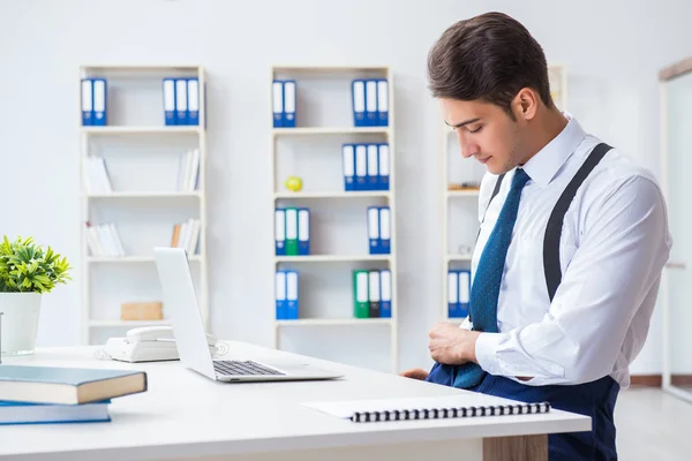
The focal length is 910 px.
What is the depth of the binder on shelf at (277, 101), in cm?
531.2
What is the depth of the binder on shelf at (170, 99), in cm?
526.2
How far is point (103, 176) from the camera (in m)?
5.289
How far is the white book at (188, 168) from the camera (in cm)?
531.6
